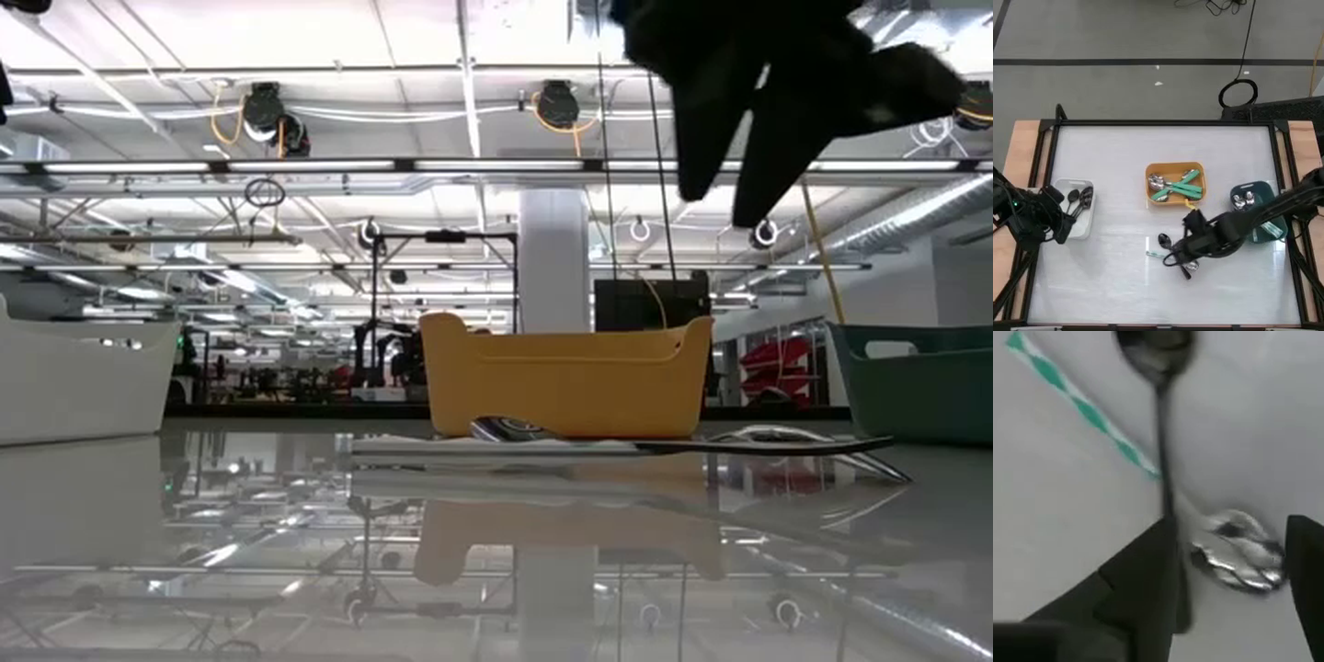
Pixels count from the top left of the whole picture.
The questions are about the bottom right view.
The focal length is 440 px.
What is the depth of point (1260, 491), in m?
0.204
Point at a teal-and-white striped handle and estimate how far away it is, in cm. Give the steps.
Position in the image: (1080, 402)
Endpoints: (1011, 334), (1155, 478)
Span in the image = √((1155 - 1011)² + (478 - 334)²) = 204 px
Actual span ≈ 10.4 cm
Depth = focal length · actual span / span in the image = 440 · 10.4 / 204 = 22.4 cm
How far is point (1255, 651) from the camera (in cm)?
21.6
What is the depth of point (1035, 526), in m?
0.235
